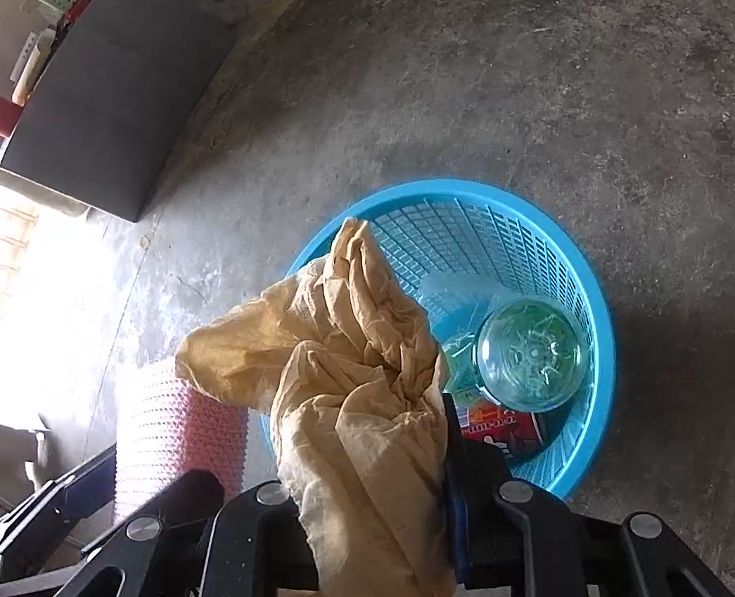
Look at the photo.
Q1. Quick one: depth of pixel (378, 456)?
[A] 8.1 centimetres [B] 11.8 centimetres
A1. [A] 8.1 centimetres

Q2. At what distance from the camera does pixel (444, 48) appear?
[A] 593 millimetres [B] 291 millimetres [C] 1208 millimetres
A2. [A] 593 millimetres

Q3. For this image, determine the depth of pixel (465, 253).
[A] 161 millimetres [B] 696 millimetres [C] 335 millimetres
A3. [C] 335 millimetres

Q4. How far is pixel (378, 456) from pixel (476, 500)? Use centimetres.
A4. 2.1 centimetres

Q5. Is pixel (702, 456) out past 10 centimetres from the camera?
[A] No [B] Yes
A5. [B] Yes

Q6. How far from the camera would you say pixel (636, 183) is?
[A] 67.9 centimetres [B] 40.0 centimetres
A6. [B] 40.0 centimetres

